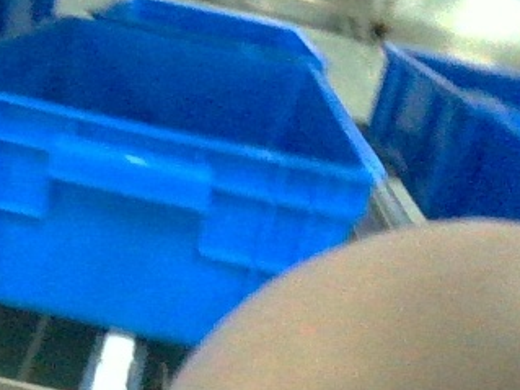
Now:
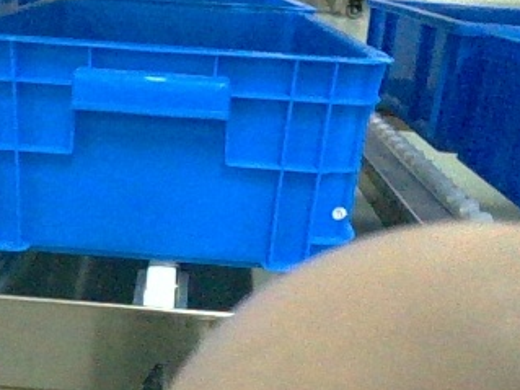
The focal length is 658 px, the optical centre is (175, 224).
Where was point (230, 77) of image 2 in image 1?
[213, 167]
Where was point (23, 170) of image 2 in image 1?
out of view
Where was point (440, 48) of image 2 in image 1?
[447, 121]
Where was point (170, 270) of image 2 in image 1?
[128, 342]
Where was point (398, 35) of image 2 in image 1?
[411, 92]
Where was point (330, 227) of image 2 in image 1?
hidden
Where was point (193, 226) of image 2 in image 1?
[157, 304]
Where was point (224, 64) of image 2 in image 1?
[208, 154]
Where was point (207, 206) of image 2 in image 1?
[174, 288]
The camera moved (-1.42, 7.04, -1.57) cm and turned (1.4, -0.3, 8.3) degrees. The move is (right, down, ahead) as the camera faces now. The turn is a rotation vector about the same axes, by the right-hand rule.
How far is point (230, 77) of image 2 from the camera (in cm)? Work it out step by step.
Same point in image 1: (213, 167)
Lens distortion: small
With the camera's turn undone = (213, 167) rotated by (-1.4, 0.3, -8.3) degrees = (209, 178)
Parallax in y = 178 − 77 = 101 px
Pixels from centre = 178 − 224 = -46 px
Depth = (focal length × move down − pixels from centre × move ahead) ÷ parallax = (658 × 7.04 − (-46) × (-1.57)) ÷ 101 = (4632.32 − 72.22) ÷ 101 = 4560.1 ÷ 101 = 45.1 cm
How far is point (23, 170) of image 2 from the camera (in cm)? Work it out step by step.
Same point in image 1: out of view, so can't triangulate
Estimated depth ≈ 48.3 cm
